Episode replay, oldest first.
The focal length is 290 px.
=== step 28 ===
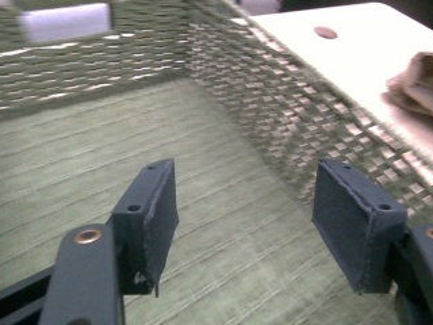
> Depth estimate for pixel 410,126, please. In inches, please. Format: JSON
{"estimate_in": 15.1}
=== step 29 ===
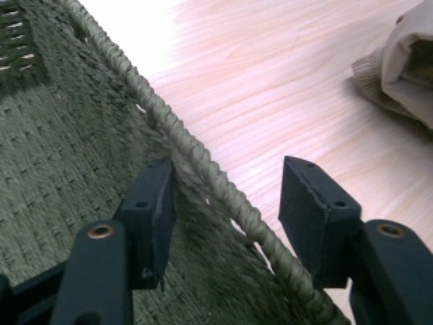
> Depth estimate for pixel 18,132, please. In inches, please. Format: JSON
{"estimate_in": 8.2}
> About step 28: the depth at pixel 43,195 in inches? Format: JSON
{"estimate_in": 10.2}
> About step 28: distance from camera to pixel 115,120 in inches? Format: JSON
{"estimate_in": 12.9}
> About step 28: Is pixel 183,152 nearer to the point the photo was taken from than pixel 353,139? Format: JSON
{"estimate": false}
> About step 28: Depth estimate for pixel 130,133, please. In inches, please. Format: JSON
{"estimate_in": 12.6}
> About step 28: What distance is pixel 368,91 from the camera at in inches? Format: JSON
{"estimate_in": 16.7}
